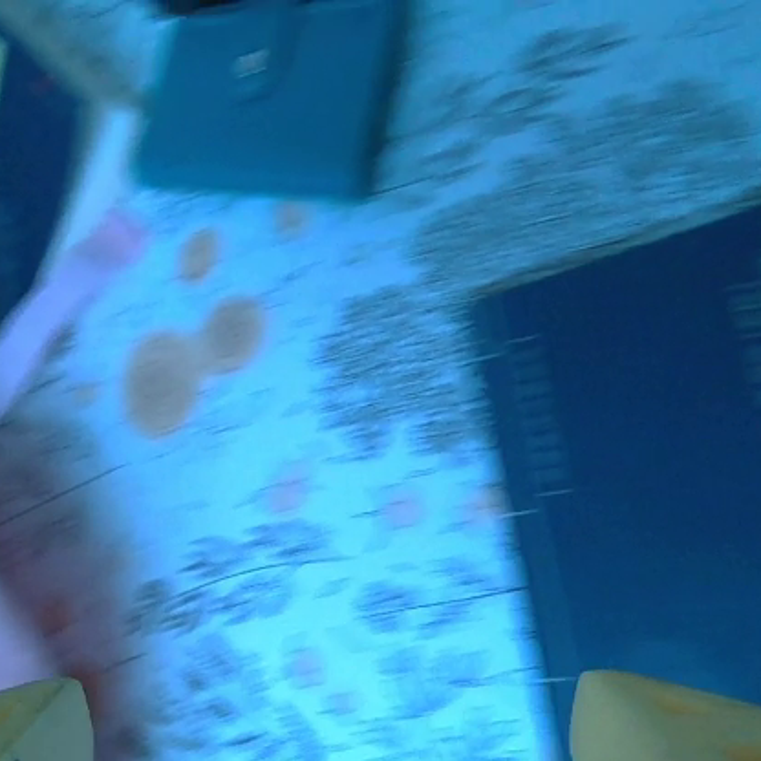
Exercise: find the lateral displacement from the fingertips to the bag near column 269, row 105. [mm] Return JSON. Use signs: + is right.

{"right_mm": -18}

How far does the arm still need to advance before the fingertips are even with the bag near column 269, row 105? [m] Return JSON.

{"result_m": 0.216}

